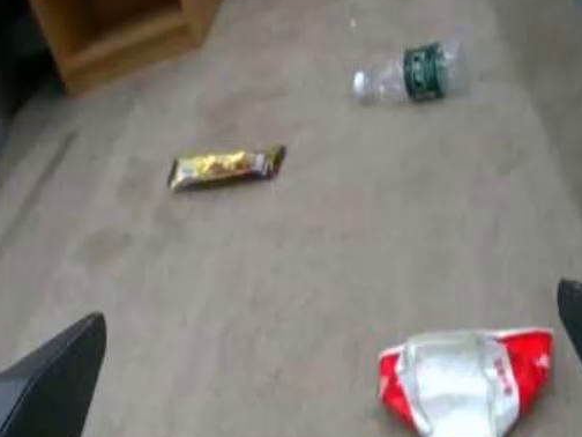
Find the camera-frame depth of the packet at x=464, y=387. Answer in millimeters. 494
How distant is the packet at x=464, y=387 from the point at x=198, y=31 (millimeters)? 1150
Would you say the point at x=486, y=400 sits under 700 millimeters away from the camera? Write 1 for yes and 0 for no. 1
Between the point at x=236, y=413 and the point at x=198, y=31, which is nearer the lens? point at x=236, y=413
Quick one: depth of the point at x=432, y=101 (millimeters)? 905
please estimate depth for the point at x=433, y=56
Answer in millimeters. 879
